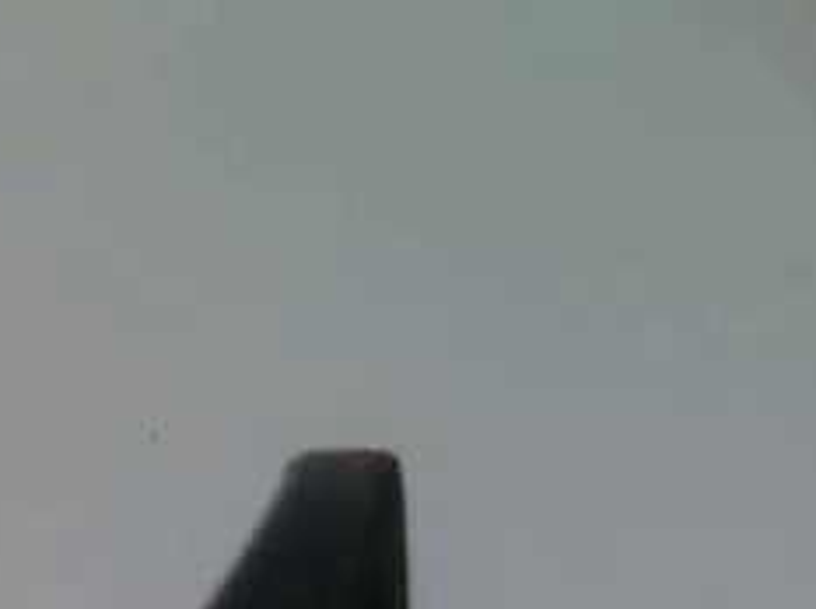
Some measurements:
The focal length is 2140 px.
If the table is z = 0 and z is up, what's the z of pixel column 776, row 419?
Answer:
About 0 mm
